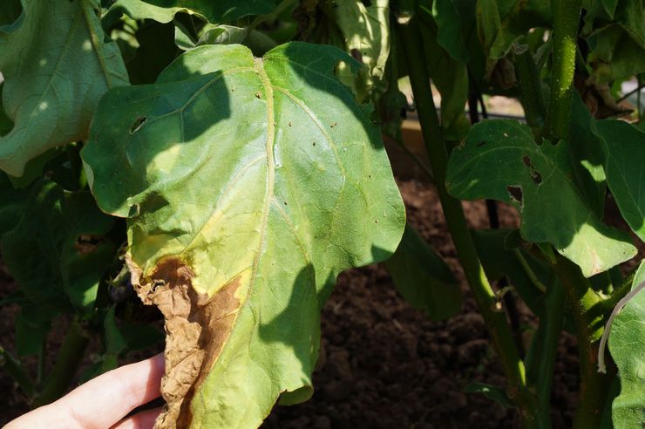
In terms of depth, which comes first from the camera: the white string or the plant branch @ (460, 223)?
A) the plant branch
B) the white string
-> B
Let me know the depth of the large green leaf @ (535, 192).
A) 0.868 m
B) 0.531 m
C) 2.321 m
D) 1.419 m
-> A
